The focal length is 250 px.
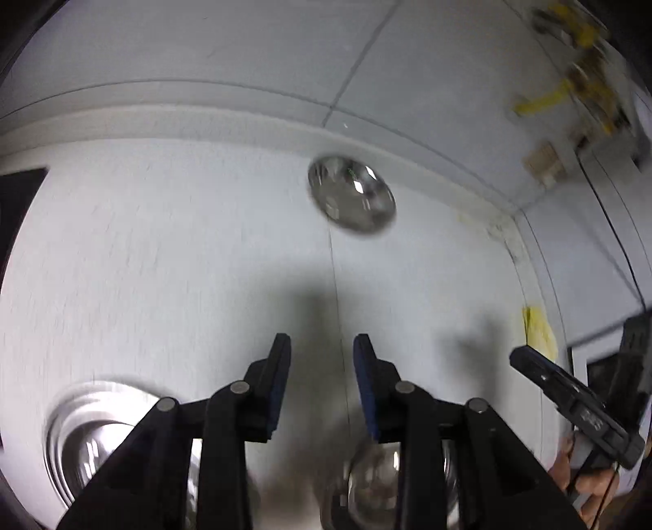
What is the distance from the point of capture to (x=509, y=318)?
0.421 metres

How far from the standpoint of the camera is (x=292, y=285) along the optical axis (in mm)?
264

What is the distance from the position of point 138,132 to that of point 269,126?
7.30 inches

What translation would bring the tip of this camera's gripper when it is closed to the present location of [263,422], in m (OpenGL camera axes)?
(-0.018, -0.011, 0.064)

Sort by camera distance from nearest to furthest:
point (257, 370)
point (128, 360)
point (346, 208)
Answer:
point (257, 370) → point (128, 360) → point (346, 208)

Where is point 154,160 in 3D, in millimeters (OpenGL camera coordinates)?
(-225, 153, -254)

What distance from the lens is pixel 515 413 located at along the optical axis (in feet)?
1.082

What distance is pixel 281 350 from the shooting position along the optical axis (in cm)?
10.1

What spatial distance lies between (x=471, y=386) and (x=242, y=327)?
1.109ft

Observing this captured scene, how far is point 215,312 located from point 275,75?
0.868 feet

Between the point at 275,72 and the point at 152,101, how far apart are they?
0.508 ft

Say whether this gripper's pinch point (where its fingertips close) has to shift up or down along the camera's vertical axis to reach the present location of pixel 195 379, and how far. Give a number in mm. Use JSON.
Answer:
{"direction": "down", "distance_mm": 59}

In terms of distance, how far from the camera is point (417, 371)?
28.0cm

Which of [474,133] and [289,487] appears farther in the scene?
[474,133]

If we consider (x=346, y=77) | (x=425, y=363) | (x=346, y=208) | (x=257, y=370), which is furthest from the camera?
(x=346, y=208)

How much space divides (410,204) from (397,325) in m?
0.225

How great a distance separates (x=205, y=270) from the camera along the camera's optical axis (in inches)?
9.17

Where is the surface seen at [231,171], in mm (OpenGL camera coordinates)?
(-119, 134, -291)

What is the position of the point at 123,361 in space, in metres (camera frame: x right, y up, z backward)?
(-0.183, -0.080, -0.164)

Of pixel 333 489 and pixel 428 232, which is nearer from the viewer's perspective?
pixel 333 489

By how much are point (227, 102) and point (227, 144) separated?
7.0cm

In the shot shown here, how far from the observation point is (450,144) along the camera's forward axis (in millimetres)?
325

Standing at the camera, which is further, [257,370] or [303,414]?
[303,414]

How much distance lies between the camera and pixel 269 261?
0.265 metres

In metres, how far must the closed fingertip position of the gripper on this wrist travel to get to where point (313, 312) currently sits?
0.131

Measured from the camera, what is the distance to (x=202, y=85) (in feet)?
0.658

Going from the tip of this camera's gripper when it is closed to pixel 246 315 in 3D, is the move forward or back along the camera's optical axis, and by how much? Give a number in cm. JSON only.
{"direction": "forward", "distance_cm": 10.2}
